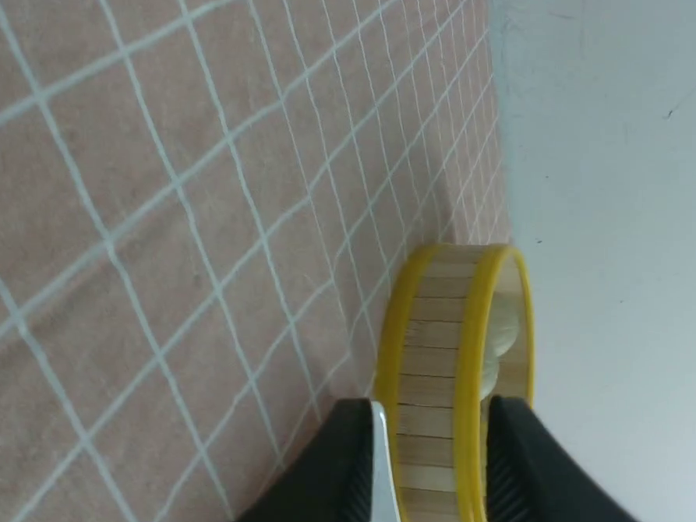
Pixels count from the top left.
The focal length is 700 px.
the spot at pixel x=271, y=386 distance to camera (centimeters) = 32.2
the spot at pixel x=367, y=235 behind the spot at pixel x=143, y=15 (depth) (centimeters) = 19.6
measured distance the spot at pixel x=143, y=15 to the spot at pixel x=271, y=386 (centimeters) = 16.3
the spot at pixel x=384, y=503 range from camera (centimeters) = 41.9
